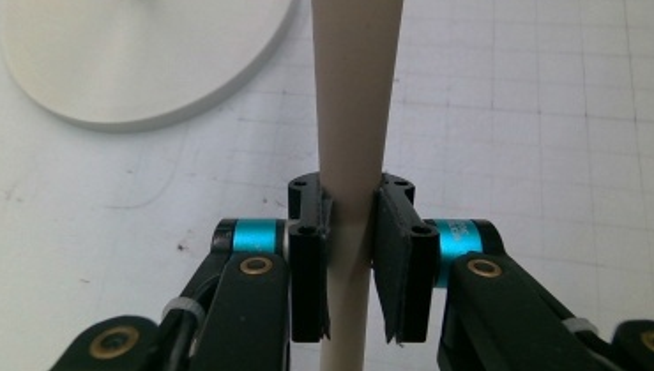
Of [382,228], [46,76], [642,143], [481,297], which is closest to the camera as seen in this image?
[481,297]

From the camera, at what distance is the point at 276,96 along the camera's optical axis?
9.06 inches

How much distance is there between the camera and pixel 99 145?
0.23 metres

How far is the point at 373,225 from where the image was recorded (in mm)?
96

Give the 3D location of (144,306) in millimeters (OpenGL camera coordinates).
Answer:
(-97, -64, -198)

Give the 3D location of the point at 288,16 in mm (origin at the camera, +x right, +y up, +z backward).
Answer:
(-24, 106, -239)

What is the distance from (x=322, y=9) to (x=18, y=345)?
0.24 meters

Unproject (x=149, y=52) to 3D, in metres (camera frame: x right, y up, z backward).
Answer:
(-0.111, 0.083, -0.235)

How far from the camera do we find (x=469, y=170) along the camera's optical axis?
20.7cm

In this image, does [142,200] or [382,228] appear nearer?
[382,228]

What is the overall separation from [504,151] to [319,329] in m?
0.17

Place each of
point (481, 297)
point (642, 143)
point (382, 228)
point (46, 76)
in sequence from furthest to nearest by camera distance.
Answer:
point (46, 76) > point (642, 143) > point (382, 228) > point (481, 297)

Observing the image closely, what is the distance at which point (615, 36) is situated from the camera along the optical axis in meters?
0.23

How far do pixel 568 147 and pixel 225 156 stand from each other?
187 mm

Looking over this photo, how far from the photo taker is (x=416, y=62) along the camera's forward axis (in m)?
0.23

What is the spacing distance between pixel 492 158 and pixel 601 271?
74 millimetres

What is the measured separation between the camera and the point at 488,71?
8.83 inches

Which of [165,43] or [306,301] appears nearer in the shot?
[306,301]

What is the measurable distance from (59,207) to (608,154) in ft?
1.01

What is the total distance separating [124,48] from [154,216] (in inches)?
4.39

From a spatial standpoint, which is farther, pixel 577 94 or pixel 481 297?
pixel 577 94

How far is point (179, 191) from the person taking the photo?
0.709 feet

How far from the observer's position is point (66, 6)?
25.2 centimetres
